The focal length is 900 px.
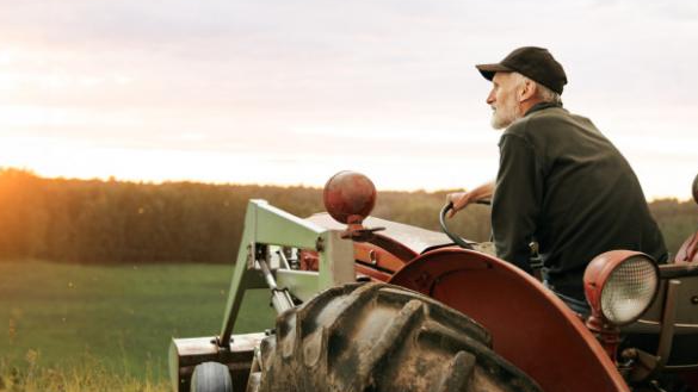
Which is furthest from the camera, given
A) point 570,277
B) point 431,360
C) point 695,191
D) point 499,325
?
point 695,191

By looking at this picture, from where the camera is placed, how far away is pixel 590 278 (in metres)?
2.14

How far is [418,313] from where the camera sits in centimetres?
203

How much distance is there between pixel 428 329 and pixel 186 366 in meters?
2.76

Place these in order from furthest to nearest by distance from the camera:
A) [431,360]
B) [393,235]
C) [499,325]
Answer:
[393,235]
[499,325]
[431,360]

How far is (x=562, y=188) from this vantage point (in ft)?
9.89

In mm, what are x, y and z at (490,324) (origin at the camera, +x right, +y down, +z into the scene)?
(368, 334, 2332)

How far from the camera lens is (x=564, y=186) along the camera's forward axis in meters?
3.01

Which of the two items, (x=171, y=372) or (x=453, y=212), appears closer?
(x=453, y=212)

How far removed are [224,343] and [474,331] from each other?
8.96ft

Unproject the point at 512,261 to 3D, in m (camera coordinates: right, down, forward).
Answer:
(0.54, 0.22, 2.95)

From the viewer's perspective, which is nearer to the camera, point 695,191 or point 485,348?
point 485,348

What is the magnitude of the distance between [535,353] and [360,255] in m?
1.92

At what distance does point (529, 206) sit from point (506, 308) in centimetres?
77

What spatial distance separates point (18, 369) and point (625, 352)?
4946 millimetres

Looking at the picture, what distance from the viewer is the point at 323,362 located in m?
2.11

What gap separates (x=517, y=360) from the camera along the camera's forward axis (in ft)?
7.43

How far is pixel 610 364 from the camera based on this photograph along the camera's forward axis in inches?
80.1

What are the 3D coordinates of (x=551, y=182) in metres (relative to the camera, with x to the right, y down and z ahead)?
(0.68, -0.04, 3.04)

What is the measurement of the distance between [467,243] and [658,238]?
747mm

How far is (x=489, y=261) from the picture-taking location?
224 centimetres

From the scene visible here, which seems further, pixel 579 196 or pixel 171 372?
pixel 171 372

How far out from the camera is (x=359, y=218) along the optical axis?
2.95m
